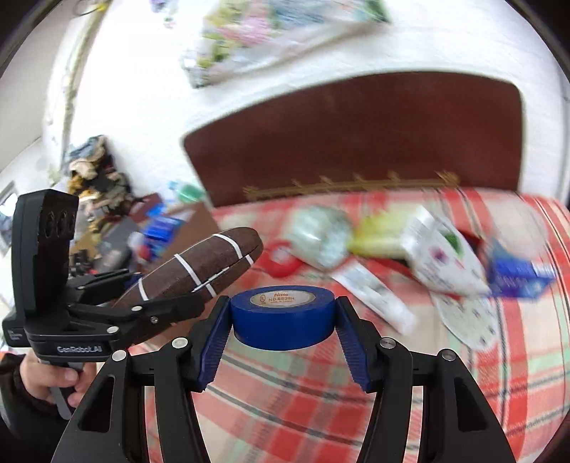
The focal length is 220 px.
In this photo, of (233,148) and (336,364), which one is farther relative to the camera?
(233,148)

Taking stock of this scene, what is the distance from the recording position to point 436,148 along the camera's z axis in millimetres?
315

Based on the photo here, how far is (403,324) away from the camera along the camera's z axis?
220mm

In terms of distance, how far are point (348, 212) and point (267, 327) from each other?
36.5cm

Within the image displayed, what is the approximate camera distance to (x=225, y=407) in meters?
0.207

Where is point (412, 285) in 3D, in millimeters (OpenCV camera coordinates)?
(171, 59, 255)

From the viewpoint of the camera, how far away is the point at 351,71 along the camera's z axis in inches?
12.13

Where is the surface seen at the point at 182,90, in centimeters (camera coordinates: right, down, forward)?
(-27.9, -41.1, 44.5)

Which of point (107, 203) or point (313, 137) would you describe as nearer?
point (313, 137)

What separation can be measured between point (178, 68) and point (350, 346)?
2.219 ft

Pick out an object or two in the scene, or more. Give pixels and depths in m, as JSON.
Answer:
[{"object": "blue tape roll", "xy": [283, 315], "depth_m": 0.089}]

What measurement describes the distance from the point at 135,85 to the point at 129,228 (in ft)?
1.724

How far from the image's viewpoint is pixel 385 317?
0.754 feet

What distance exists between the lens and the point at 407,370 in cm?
5.5

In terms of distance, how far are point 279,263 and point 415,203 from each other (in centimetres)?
28.2

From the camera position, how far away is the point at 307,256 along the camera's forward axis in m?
0.307

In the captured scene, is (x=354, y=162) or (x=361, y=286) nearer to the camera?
(x=361, y=286)

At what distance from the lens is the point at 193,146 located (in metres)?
0.548
